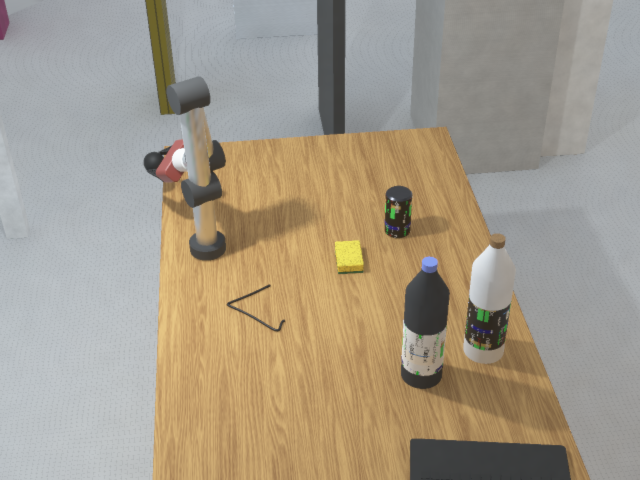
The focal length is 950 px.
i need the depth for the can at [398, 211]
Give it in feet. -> Roughly 7.7 feet from the viewpoint.
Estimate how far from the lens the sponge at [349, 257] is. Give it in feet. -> I'd estimate 7.6 feet.
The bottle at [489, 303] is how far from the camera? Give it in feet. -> Approximately 6.4 feet.
